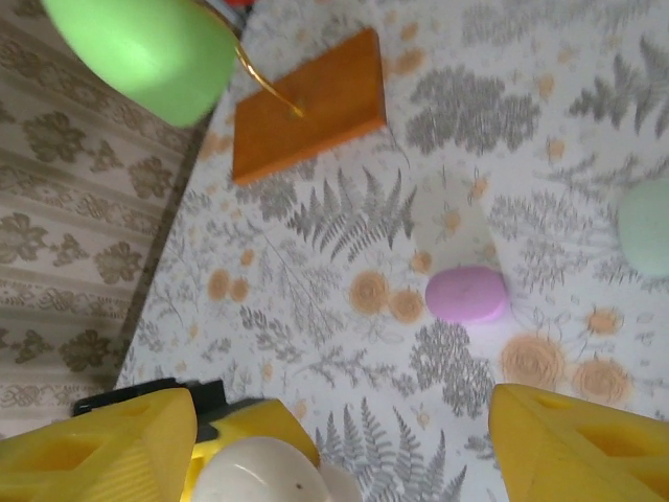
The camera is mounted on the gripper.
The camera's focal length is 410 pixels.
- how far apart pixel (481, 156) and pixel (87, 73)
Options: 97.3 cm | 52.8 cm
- 52.8 cm
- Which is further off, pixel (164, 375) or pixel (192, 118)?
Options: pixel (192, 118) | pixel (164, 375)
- pixel (164, 375)
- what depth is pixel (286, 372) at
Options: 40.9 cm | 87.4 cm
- 40.9 cm
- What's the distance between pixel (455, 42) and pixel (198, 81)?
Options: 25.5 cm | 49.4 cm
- 25.5 cm
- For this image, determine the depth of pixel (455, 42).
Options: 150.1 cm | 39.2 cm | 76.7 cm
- 39.2 cm
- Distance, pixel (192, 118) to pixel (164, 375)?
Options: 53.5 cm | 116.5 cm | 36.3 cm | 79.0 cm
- 36.3 cm
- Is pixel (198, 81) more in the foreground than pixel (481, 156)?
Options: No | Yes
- Yes
